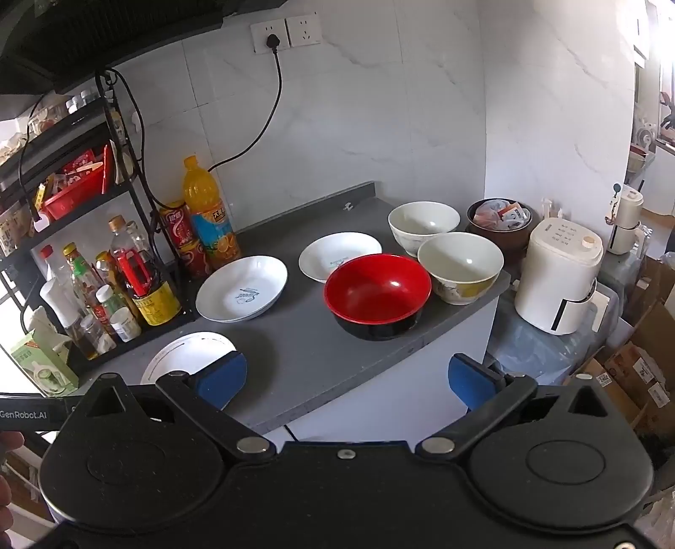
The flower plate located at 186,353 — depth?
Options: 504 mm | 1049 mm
504 mm
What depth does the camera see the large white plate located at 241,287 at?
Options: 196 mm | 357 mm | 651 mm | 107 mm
651 mm
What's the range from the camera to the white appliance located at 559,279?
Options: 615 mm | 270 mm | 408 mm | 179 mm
615 mm
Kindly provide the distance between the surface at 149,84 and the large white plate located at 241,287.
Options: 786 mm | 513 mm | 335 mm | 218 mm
513 mm
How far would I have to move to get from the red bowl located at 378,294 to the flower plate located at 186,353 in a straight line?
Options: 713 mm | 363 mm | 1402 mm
363 mm
